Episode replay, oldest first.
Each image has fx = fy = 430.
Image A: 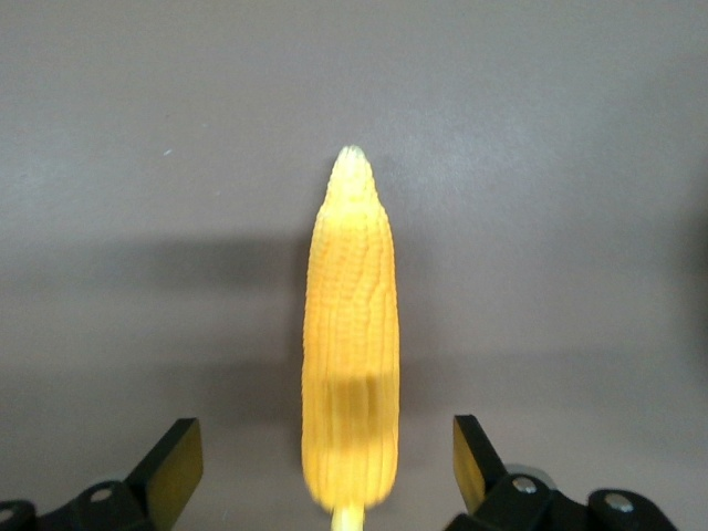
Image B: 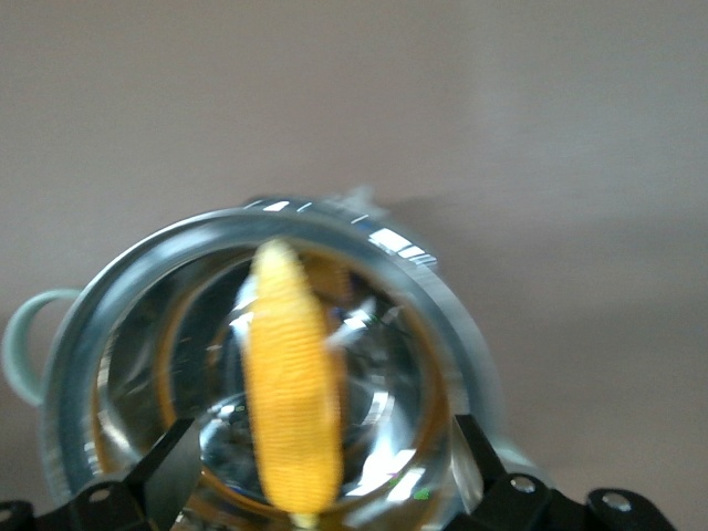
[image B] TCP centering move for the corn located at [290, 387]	0.019m left, 0.001m up
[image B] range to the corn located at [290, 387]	0.196m
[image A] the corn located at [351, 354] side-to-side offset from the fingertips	0.009m right
